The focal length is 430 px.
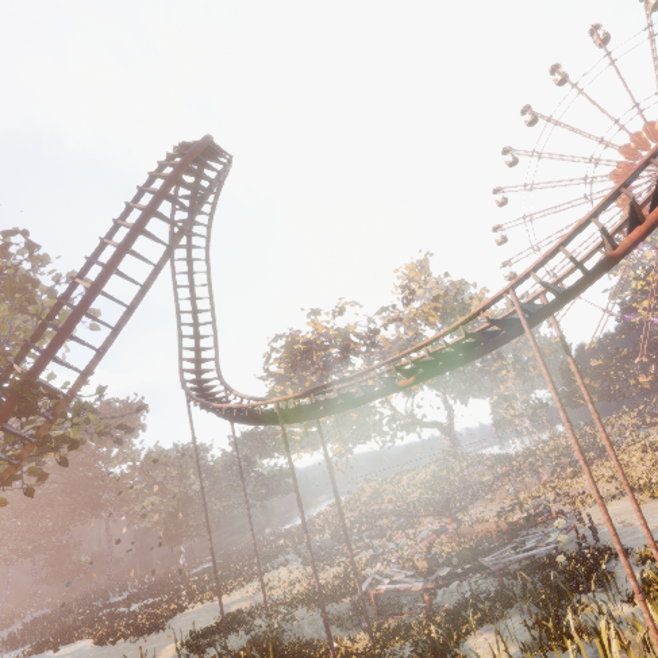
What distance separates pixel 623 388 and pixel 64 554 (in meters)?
85.4

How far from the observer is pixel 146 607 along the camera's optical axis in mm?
34605

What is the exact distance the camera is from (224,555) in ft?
187

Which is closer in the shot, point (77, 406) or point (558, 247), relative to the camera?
point (558, 247)

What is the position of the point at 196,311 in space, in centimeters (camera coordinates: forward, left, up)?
(2885, 840, 106)

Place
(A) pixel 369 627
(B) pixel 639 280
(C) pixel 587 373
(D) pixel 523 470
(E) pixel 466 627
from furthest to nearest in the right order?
(C) pixel 587 373 → (B) pixel 639 280 → (D) pixel 523 470 → (A) pixel 369 627 → (E) pixel 466 627

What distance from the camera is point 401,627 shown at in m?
15.7

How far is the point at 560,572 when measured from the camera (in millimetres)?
16678

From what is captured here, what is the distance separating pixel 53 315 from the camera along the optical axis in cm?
1620

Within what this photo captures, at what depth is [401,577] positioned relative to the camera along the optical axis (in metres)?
20.3

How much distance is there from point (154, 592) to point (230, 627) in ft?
84.1

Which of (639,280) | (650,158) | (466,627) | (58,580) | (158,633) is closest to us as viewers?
(650,158)

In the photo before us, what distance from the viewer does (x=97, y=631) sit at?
31448 mm

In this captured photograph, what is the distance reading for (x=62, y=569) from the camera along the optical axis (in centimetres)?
6624

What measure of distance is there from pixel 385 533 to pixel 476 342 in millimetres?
32514

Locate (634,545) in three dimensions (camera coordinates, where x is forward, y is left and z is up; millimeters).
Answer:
(17410, -13248, -9379)

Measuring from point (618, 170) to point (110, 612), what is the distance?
225 ft

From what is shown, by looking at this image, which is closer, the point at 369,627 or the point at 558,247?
the point at 558,247

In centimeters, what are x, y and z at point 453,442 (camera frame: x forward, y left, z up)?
(5925, -1775, -1612)

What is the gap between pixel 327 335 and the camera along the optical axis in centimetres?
5280

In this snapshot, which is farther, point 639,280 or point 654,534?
point 639,280

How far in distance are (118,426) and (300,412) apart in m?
11.2

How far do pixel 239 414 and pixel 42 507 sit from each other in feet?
187
